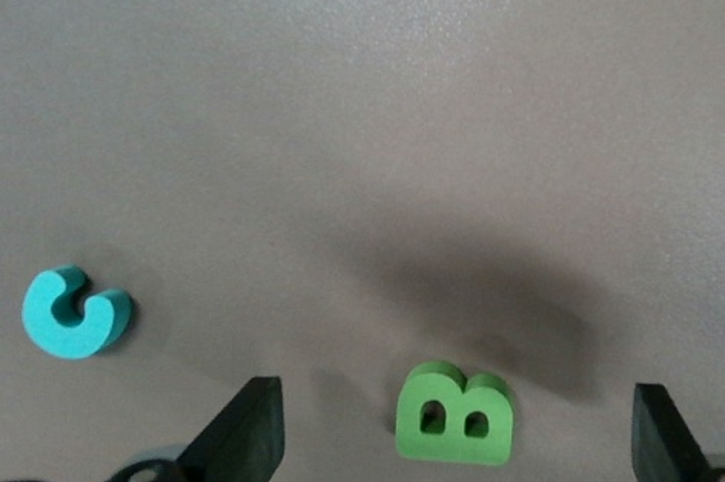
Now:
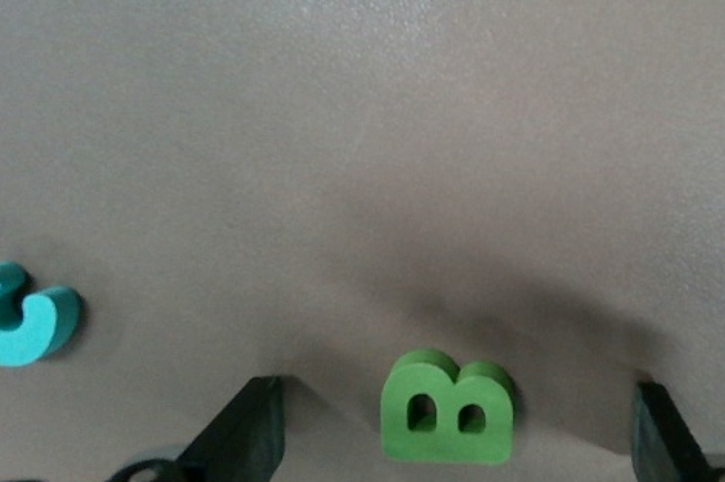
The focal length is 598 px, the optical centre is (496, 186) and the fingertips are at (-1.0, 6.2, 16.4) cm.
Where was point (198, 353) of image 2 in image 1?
[236, 355]
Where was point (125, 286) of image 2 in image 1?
[173, 292]
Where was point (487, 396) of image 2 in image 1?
[490, 405]
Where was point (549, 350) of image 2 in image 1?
[547, 365]
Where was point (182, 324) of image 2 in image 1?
[222, 329]
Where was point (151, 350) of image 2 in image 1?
[193, 350]
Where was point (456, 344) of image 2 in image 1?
[466, 356]
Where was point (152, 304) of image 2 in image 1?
[197, 309]
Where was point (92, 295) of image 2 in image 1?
[144, 299]
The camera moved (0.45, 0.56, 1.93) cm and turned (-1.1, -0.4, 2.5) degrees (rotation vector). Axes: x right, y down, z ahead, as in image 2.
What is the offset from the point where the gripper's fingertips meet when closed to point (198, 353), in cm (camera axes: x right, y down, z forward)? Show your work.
In image 1: (236, 355)
Lens distortion: small
Without the rotation = (236, 355) rotated by (1.1, 0.4, -2.5) degrees = (250, 353)
Disparity in x = 250 - 198 = 52 px
Pixels from centre = 250 - 496 = -246 px
Depth = (focal length * move right - pixels from centre * move ahead) / disparity = (598 * 0.45 - (-246) * 1.93) / 52 = (269.1 - (-474.78)) / 52 = 743.88 / 52 = 14.3 cm
Right of the camera = (x - centre x) * depth / focal length = (198 - 496) * 14.3 / 598 = -7.1 cm
Down from the camera = (y - centre y) * depth / focal length = (353 - 186) * 14.3 / 598 = 4.0 cm
Offset = (right, down, depth) - fingertips = (-7.1, 4.0, 14.3) - (-1.0, 6.2, 16.4) = (-6.1, -2.2, -2.1) cm
Between the fingers? no
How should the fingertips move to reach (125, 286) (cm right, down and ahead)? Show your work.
In image 1: (173, 292)
Lens distortion: small
Without the rotation = (173, 292) rotated by (1.1, 0.4, -2.5) degrees = (184, 294)
Disparity in x = 184 - 125 = 59 px
Pixels from centre = 184 - 496 = -312 px
Depth = (focal length * move right - pixels from centre * move ahead) / disparity = (598 * 0.45 - (-312) * 1.93) / 59 = (269.1 - (-602.16)) / 59 = 871.26 / 59 = 14.8 cm
Right of the camera = (x - centre x) * depth / focal length = (125 - 496) * 14.8 / 598 = -9.2 cm
Down from the camera = (y - centre y) * depth / focal length = (286 - 186) * 14.8 / 598 = 2.5 cm
Offset = (right, down, depth) - fingertips = (-9.2, 2.5, 14.8) - (-1.0, 6.2, 16.4) = (-8.2, -3.7, -1.6) cm
Between the fingers? no
